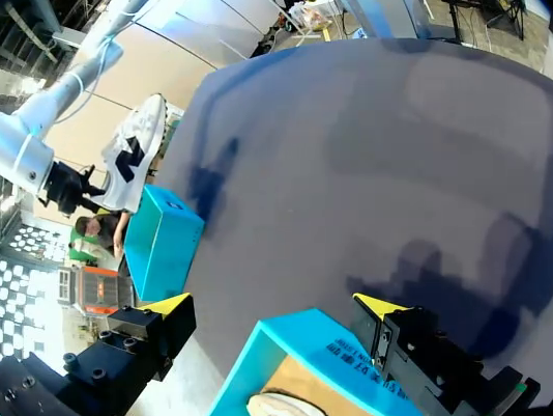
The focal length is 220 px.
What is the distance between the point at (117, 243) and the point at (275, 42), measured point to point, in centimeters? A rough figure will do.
285 cm

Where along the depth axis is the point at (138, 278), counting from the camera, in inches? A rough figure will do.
24 in

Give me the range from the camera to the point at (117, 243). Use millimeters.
1640 mm

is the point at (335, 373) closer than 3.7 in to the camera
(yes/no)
no

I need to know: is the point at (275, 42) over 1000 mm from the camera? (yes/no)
yes

